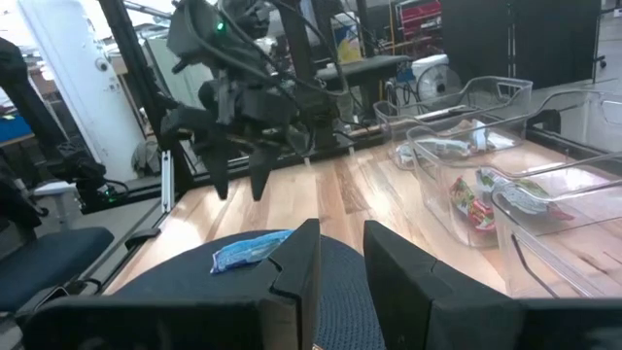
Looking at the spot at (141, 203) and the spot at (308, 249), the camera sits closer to the spot at (308, 249).
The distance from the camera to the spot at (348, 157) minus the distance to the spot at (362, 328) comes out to 435mm.
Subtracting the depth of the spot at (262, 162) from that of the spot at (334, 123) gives 332mm.
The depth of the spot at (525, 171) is 473mm.
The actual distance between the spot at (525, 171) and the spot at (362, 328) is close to 363mm.
